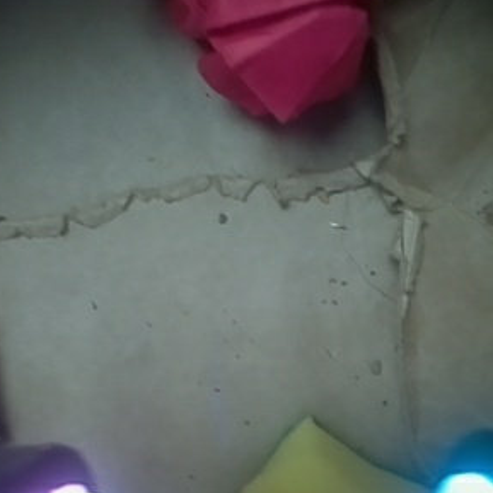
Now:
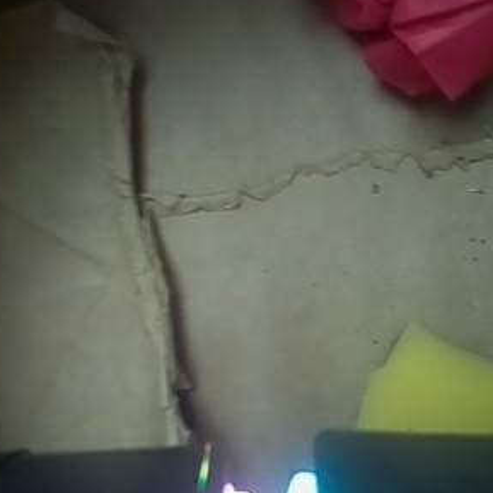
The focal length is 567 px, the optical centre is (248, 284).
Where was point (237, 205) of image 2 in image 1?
[63, 231]
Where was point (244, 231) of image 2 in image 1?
[72, 262]
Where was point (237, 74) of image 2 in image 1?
[69, 81]
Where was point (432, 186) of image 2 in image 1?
[288, 219]
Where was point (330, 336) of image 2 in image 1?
[168, 386]
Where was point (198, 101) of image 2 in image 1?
[24, 110]
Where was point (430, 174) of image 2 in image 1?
[286, 205]
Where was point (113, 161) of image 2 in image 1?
out of view
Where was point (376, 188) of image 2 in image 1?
[223, 218]
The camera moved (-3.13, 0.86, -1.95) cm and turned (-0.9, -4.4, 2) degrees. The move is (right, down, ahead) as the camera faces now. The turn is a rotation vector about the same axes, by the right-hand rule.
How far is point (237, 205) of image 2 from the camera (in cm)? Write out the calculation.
In image 1: (63, 231)
Lens distortion: small
Without the rotation = (63, 231) rotated by (0.9, 4.4, -2) degrees = (108, 229)
Parallax in x = 108 − 237 = -129 px
Pixels from centre = 108 − 248 = -140 px
Depth = (focal length × move right − pixels from centre × move ahead) ÷ parallax = (567 × (-3.13) − (-140) × (-1.95)) ÷ (-129) = (-1774.71 − 273) ÷ (-129) = -2047.71 ÷ (-129) = 15.9 cm
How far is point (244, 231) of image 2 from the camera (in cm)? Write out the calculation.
In image 1: (72, 262)
Lens distortion: small
Without the rotation = (72, 262) rotated by (0.9, 4.4, -2) degrees = (118, 259)
Parallax in x = 118 − 244 = -126 px
Pixels from centre = 118 − 248 = -130 px
Depth = (focal length × move right − pixels from centre × move ahead) ÷ parallax = (567 × (-3.13) − (-130) × (-1.95)) ÷ (-126) = (-1774.71 − 253.5) ÷ (-126) = -2028.21 ÷ (-126) = 16.1 cm
